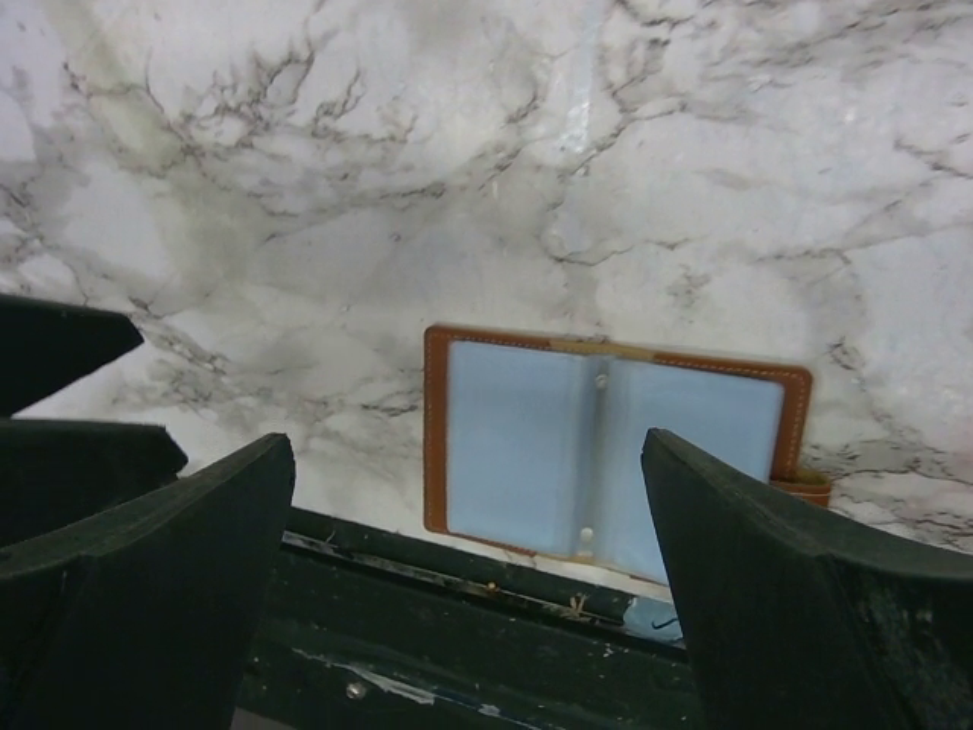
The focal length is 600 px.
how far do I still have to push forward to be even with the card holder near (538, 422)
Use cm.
6.6 centimetres.

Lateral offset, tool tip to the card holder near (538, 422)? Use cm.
Right by 2.7 centimetres.

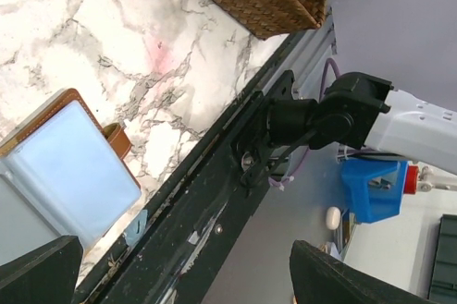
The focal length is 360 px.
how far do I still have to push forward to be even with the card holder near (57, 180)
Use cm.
9.0 centimetres.

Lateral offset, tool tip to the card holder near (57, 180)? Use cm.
Left by 8.9 centimetres.

